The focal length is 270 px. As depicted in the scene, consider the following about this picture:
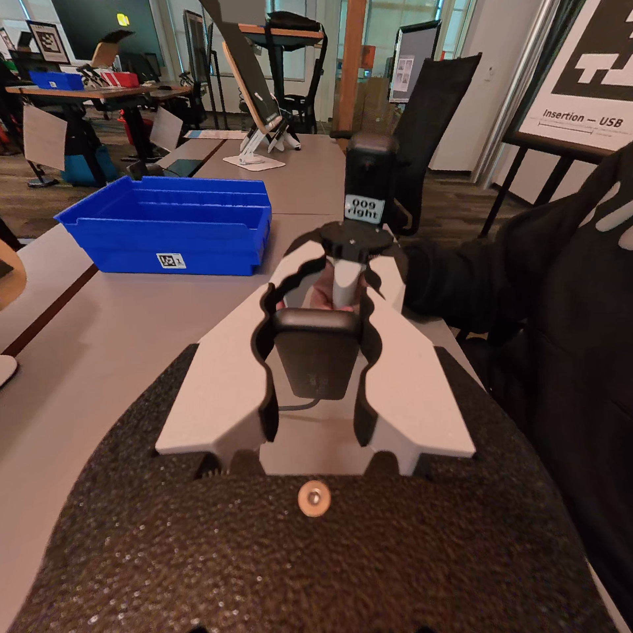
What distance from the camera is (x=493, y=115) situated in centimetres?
315.9

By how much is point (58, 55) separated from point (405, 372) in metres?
4.813

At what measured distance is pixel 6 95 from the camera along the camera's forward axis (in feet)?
8.403

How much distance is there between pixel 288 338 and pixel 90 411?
30.3 centimetres

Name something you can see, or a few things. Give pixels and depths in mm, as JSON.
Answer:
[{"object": "grey desk", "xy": [144, 329], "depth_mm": 374}, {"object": "blue bin", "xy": [167, 225], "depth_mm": 397}]

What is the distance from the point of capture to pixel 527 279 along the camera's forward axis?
38.2cm

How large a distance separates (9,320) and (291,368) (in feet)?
1.585

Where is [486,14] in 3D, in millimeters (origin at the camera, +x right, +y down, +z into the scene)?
(1720, -3061, 2688)

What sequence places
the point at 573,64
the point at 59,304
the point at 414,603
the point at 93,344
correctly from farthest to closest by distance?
the point at 573,64, the point at 59,304, the point at 93,344, the point at 414,603

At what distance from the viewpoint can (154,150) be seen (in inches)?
147.41

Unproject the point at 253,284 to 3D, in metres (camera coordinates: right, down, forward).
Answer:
(-0.110, -0.056, 0.462)

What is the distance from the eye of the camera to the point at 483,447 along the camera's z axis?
0.063 metres

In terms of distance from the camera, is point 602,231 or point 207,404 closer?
point 207,404

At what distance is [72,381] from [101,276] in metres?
0.226

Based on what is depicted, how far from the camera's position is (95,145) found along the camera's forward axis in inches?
107.53

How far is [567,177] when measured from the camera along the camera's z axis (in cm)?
224.2

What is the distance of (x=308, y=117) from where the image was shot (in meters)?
2.829

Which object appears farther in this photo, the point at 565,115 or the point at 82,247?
the point at 565,115
